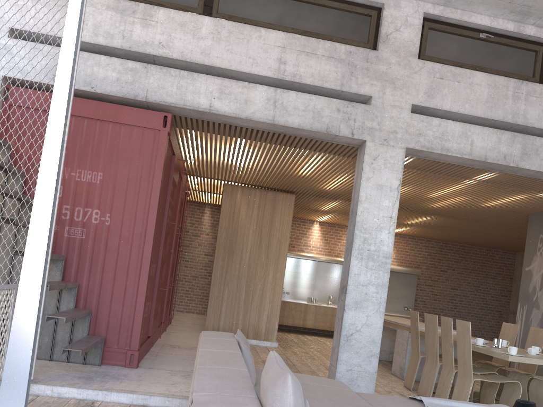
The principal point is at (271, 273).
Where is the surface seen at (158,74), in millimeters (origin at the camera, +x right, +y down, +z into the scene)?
(-1337, -2352, 5491)

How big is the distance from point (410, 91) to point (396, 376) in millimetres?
4609

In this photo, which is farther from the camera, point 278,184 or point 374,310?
point 278,184

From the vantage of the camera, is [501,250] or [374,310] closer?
[374,310]

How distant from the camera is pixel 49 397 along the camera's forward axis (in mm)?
4333

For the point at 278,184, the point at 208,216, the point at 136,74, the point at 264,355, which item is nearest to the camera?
the point at 136,74

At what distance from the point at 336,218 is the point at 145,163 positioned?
7726 mm

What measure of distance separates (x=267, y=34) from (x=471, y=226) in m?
7.36

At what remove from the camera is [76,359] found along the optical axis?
539cm

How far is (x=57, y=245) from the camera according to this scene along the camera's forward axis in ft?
17.9

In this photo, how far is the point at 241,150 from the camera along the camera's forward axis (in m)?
7.94

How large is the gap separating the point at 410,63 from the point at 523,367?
4570mm

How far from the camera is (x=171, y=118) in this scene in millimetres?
5608

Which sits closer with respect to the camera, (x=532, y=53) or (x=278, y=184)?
(x=532, y=53)

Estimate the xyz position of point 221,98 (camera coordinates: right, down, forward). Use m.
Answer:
(-0.60, -2.11, 5.59)

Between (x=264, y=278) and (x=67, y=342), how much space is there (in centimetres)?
481

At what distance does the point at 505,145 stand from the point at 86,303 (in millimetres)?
5640

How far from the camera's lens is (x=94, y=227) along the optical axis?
5.52 meters

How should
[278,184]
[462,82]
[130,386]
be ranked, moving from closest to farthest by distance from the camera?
[130,386] < [462,82] < [278,184]

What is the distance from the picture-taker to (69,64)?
1718mm

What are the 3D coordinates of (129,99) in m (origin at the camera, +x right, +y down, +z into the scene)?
(-1.68, -2.06, 5.50)

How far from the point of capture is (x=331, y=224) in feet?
45.4

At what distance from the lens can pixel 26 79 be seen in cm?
530
